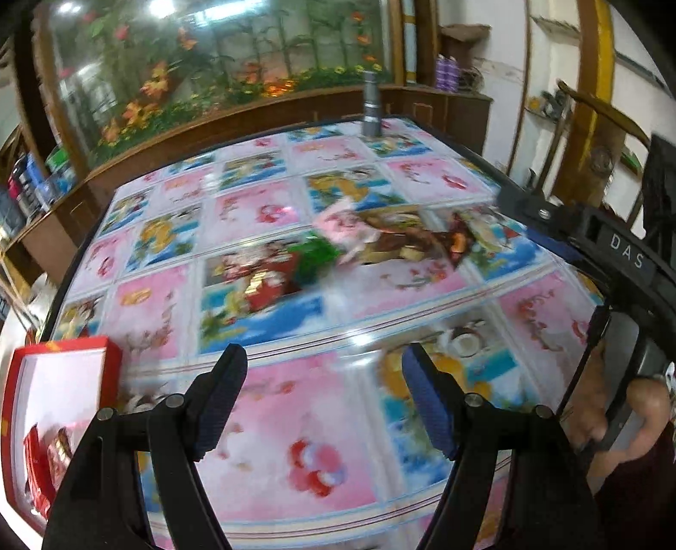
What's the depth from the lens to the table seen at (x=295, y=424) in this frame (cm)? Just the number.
17.1
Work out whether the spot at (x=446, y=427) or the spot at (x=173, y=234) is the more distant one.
spot at (x=173, y=234)
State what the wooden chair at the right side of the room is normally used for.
Sitting on
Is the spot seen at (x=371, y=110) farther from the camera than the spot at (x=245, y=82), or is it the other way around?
spot at (x=245, y=82)
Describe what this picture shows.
A hand-held gripper is pointed at a table with a colourful patterned cover, where several wrapped snacks lie near the middle, with an open box at the left and a planted display behind glass in the background.
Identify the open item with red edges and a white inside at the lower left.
It is an open box with a few wrapped snacks in it.
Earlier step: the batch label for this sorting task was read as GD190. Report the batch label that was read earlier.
GD190
